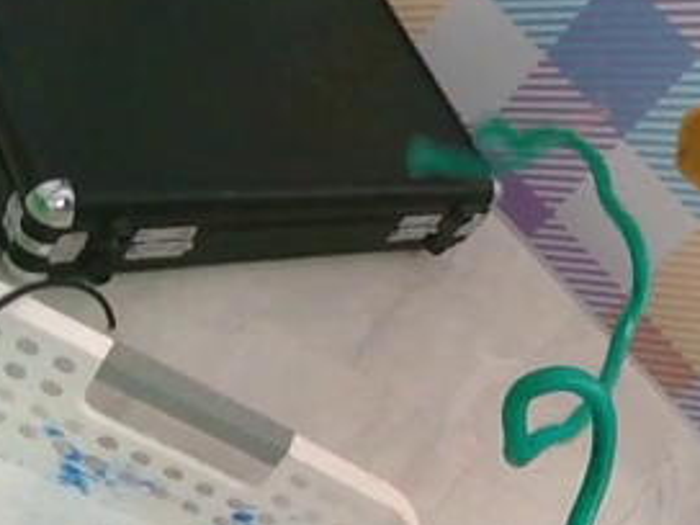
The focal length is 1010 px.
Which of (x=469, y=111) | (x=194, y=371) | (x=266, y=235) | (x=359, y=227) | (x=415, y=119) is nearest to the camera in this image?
(x=194, y=371)

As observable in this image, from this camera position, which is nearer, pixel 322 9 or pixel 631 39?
pixel 322 9

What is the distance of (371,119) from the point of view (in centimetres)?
62.0

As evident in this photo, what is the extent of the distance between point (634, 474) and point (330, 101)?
11.94 inches

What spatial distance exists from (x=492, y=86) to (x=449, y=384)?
11.63 inches

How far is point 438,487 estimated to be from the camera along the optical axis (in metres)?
0.550

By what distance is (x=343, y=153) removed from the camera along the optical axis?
58.7cm

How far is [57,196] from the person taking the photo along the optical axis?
468 mm

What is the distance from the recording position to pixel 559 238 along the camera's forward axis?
2.654 ft

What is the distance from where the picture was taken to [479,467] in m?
0.575

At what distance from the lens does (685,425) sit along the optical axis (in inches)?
27.28

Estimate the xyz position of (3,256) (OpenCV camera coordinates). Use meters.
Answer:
(-0.158, -0.002, 0.497)

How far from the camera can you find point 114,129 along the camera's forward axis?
1.671 feet

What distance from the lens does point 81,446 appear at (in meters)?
0.436

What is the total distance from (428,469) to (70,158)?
24.3 cm

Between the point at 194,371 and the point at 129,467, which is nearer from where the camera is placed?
the point at 129,467

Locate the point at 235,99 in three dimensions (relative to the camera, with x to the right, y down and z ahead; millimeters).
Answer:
(-60, -87, 569)

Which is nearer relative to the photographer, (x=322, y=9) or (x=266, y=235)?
(x=266, y=235)

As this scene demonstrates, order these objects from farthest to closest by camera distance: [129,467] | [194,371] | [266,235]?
[266,235] > [194,371] > [129,467]

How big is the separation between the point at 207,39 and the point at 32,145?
0.144 meters

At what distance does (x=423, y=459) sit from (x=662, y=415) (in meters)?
0.222

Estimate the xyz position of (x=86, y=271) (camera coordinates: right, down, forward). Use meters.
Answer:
(-0.123, 0.005, 0.506)

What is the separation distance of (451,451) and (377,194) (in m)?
0.152
